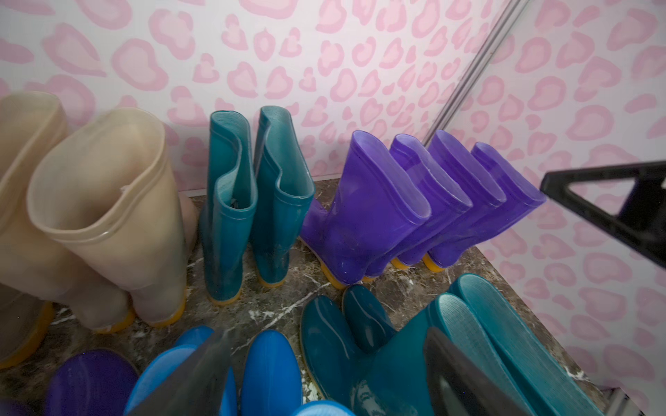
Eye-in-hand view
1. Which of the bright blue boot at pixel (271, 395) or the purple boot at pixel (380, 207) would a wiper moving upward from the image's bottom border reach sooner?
The bright blue boot.
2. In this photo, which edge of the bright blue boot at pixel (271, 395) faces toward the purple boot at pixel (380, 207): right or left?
Right.
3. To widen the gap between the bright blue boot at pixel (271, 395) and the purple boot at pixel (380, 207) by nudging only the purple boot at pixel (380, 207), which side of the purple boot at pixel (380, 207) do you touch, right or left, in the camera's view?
Left.
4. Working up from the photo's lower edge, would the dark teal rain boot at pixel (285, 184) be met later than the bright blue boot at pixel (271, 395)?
Yes.
